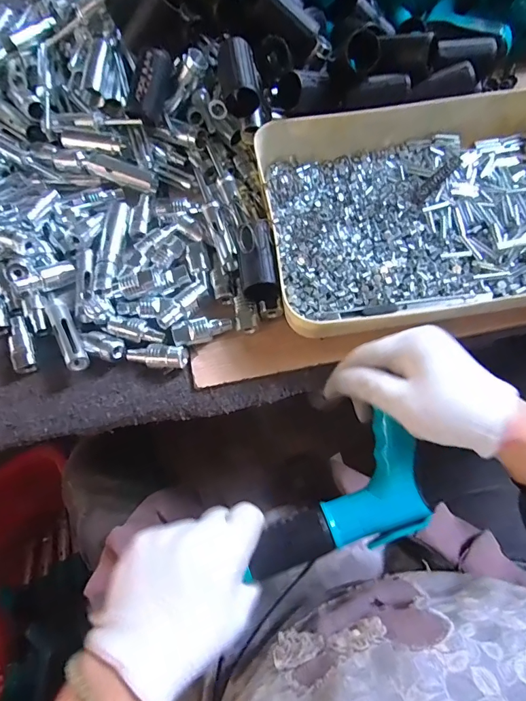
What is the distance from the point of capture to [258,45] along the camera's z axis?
1.413 feet

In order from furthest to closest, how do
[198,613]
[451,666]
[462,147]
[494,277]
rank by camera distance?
[462,147] > [494,277] > [198,613] > [451,666]

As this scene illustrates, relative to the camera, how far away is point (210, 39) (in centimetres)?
40.9

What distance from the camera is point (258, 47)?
43.3 cm

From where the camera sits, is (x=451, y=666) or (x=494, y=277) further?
(x=494, y=277)

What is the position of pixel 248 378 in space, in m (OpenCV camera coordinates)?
(-0.013, 0.024, 0.356)

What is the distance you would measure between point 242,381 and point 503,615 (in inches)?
9.19

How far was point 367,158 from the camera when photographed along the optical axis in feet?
1.43

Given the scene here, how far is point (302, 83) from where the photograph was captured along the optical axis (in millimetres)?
378

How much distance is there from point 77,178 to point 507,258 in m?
0.43

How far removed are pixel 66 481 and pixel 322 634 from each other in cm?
35.7

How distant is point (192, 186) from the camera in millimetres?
426

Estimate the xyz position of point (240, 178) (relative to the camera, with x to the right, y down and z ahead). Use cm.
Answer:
(-2.4, -17.8, 42.8)

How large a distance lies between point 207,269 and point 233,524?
0.22 meters

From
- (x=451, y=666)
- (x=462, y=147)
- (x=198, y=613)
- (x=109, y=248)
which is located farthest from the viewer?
(x=462, y=147)

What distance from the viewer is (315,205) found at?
16.00 inches

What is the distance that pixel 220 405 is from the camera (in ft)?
1.16

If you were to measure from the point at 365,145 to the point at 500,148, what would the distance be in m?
0.15

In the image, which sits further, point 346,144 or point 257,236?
point 346,144

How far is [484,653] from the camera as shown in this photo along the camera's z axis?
0.21 meters

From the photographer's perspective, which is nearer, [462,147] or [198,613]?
[198,613]

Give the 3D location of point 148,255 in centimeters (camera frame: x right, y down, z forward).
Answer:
(-11.0, -9.2, 39.6)

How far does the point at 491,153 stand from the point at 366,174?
13.3 centimetres
